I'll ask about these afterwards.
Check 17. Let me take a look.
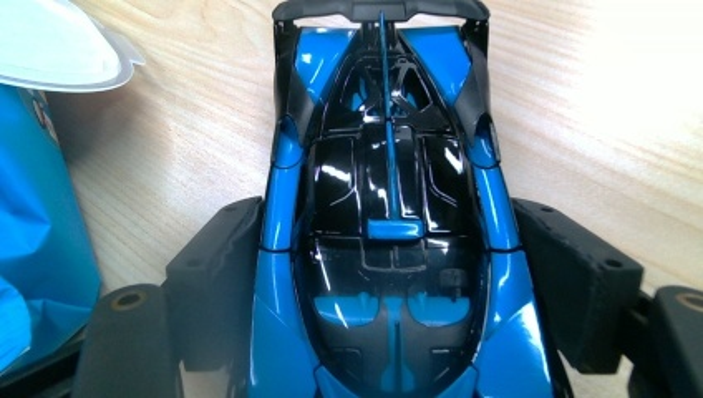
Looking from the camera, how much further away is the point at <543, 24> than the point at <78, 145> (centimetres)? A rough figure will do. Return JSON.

{"answer_cm": 3}

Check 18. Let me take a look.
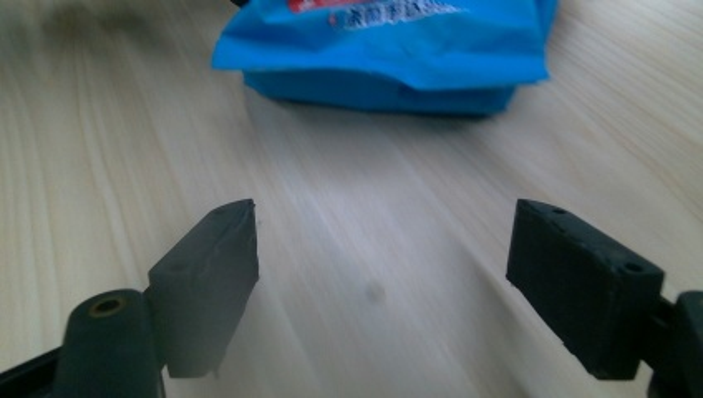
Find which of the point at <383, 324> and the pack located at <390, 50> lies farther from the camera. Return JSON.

{"answer": "pack located at <390, 50>"}

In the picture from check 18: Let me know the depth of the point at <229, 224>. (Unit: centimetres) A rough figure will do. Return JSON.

{"answer_cm": 8}

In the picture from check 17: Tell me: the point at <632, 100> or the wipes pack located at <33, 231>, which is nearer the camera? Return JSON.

{"answer": "wipes pack located at <33, 231>"}

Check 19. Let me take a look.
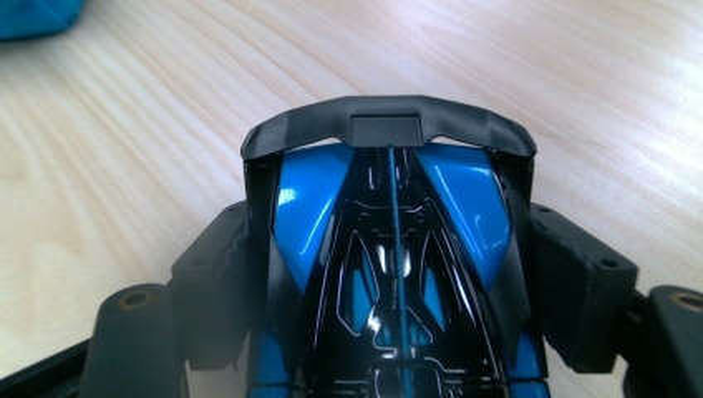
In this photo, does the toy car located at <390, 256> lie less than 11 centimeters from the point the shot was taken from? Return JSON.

{"answer": true}

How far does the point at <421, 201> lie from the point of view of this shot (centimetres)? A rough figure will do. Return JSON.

{"answer_cm": 7}

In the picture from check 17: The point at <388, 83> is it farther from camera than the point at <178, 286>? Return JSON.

{"answer": true}

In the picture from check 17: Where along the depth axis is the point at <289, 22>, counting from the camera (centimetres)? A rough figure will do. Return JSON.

{"answer_cm": 9}

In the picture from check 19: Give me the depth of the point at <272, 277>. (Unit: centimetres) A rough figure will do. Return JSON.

{"answer_cm": 7}

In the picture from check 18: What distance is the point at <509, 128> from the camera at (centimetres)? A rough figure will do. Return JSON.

{"answer_cm": 15}

